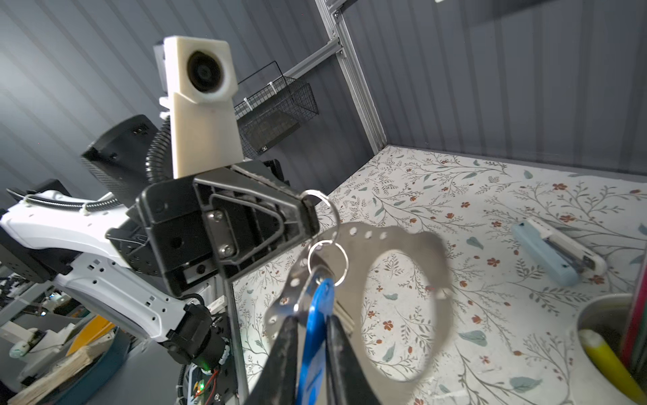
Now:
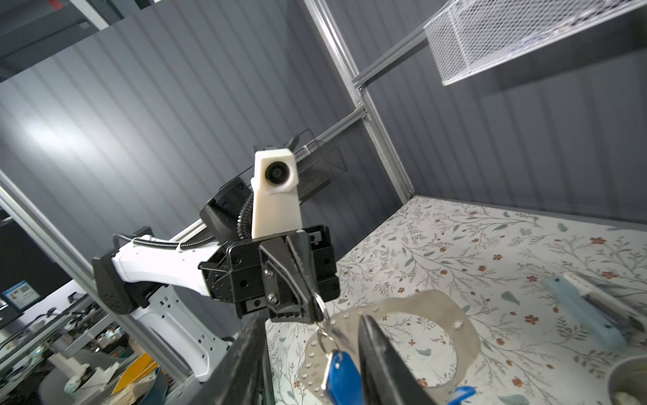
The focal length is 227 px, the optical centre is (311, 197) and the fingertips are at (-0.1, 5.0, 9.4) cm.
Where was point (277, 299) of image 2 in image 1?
[234, 248]
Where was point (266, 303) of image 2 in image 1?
[216, 264]
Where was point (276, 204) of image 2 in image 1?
[207, 123]
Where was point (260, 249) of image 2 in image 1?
[196, 184]
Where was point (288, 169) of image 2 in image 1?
[222, 68]
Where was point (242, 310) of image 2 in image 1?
[179, 284]
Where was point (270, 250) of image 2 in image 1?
[213, 180]
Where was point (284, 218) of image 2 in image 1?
[220, 146]
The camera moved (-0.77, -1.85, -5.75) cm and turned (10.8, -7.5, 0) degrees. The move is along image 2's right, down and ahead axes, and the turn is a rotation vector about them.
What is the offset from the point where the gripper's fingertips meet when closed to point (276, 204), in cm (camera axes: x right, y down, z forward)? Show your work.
Same point in image 1: (207, 123)
Lens distortion: small, but non-square pixels can throw off triangulation
Depth by eye ~ 20.8 cm
Right of the camera = (x - centre x) * depth / focal length = (276 - 311) * 20.8 / 227 = -3.2 cm
Down from the camera = (y - centre y) * depth / focal length = (204 - 197) * 20.8 / 227 = 0.6 cm
From the fingertips = (right, down, depth) - fingertips = (-3.2, 0.6, 20.8) - (-0.1, 5.0, 9.4) = (-3.1, -4.4, 11.4) cm
Would the fingertips close on that exact spot? no
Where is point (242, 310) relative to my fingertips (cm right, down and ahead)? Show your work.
Same point in image 1: (179, 284)
Lens distortion: small
With the camera's turn undone = (179, 284) rotated by (-10.8, 7.5, 0) degrees = (206, 329)
Parallax in x = 206 - 242 = -36 px
Pixels from centre = 206 - 311 = -105 px
Depth = (focal length * move right - pixels from centre * move ahead) / parallax = (227 * (-0.77) - (-105) * (-5.75)) / (-36) = (-174.79 - 603.75) / (-36) = -778.54 / (-36) = 21.6 cm
Right of the camera ~ -6.6 cm
Down from the camera ~ 10.1 cm
From the fingertips = (right, down, depth) - fingertips = (-6.6, 10.1, 21.6) - (-0.1, 5.0, 9.4) = (-6.5, 5.1, 12.2) cm
Would the fingertips close on that exact spot? no
